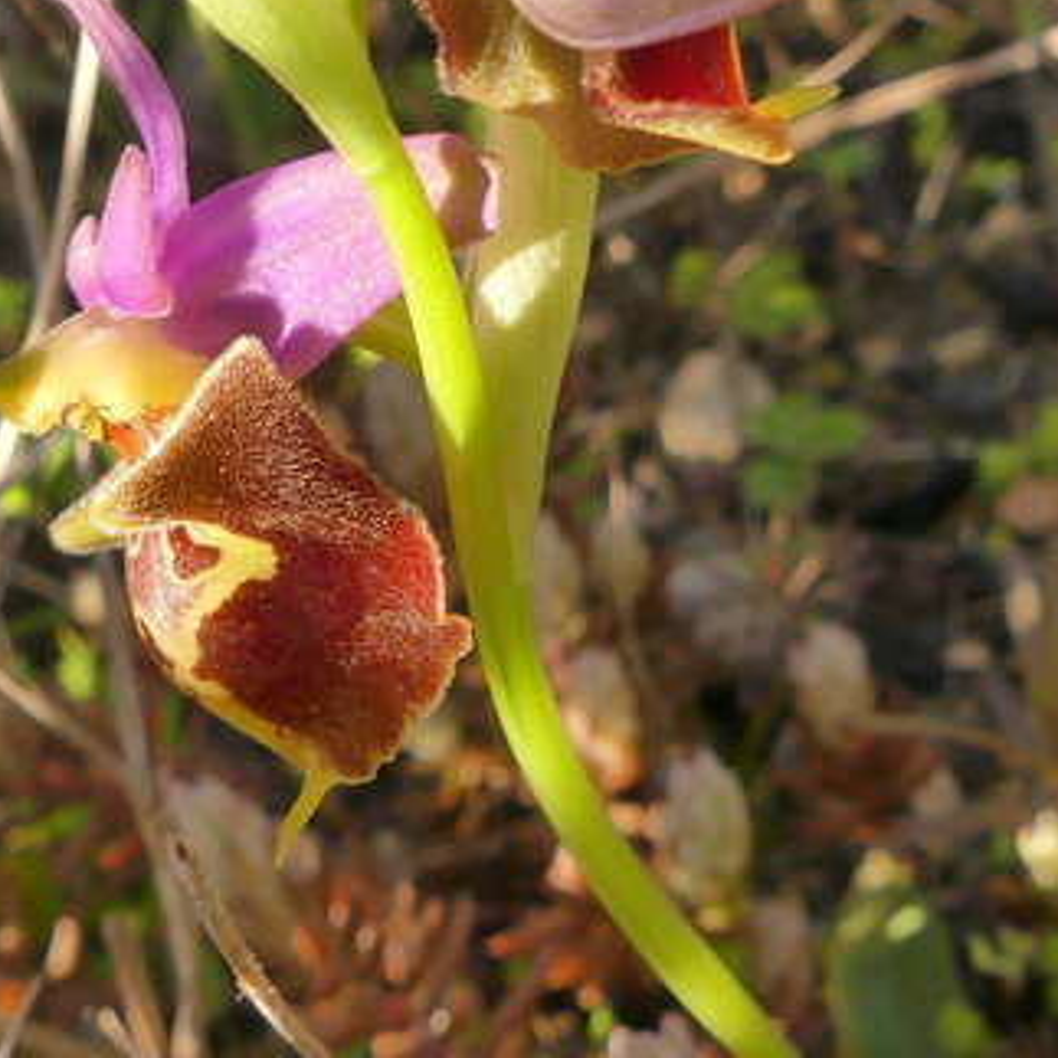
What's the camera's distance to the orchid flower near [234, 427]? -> Depth: 8.2 centimeters.
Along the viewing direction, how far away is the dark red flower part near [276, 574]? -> It's roughly 8.4 centimeters from the lens.
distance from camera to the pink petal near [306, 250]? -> Maybe 8.4 centimeters.
